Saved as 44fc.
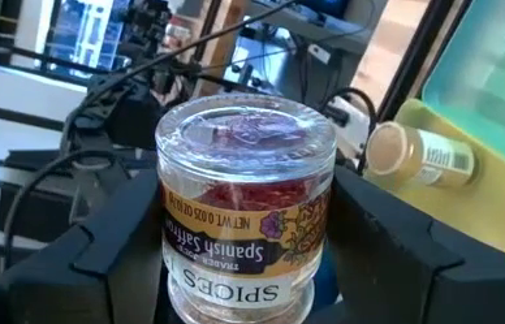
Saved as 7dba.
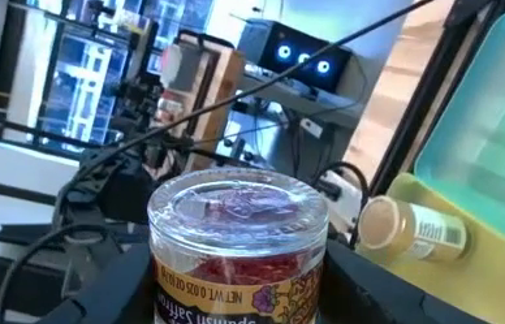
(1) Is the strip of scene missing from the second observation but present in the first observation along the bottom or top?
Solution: bottom
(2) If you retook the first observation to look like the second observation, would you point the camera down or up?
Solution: up
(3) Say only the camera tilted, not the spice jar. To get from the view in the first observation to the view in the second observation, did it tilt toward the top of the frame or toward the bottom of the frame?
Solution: toward the top of the frame
